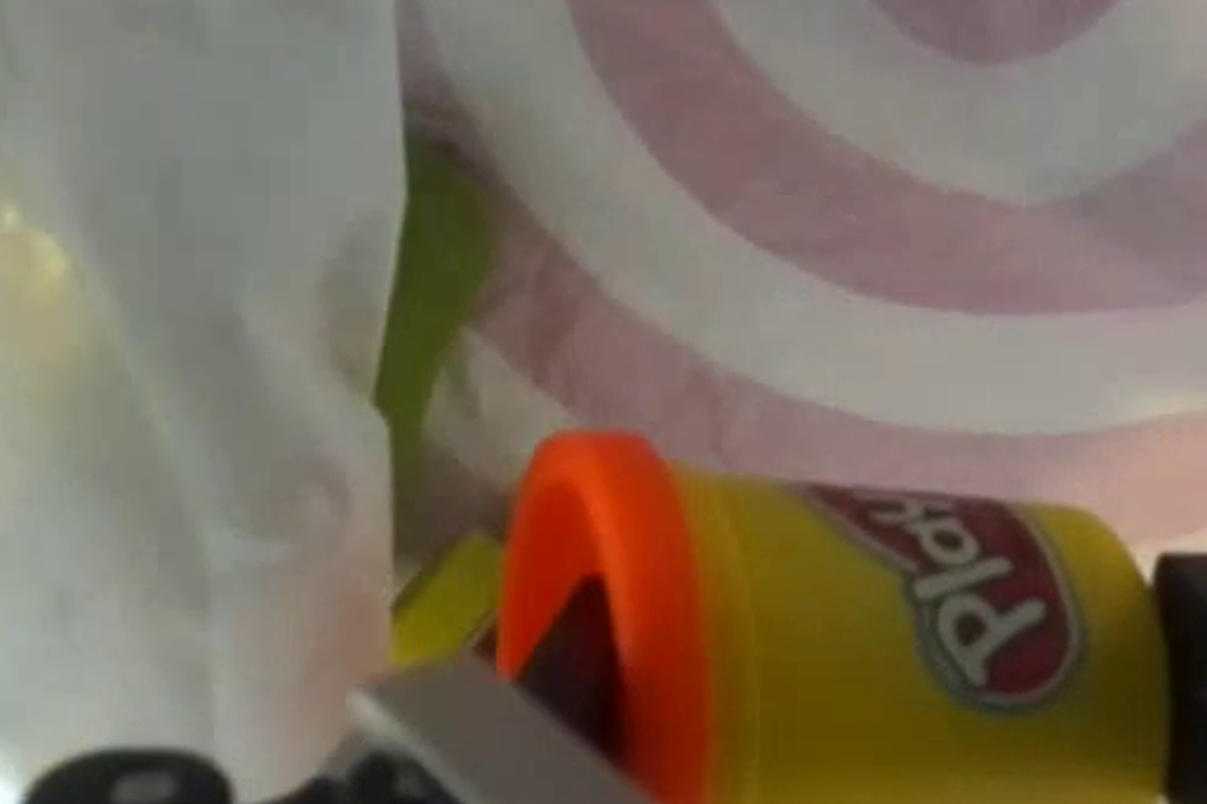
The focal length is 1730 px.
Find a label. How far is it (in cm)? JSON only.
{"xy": [975, 563], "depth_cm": 15.9}
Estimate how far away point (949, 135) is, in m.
0.264
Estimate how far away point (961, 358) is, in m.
0.280
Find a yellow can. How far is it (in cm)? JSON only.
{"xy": [890, 664], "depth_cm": 15.0}
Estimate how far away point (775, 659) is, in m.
0.146
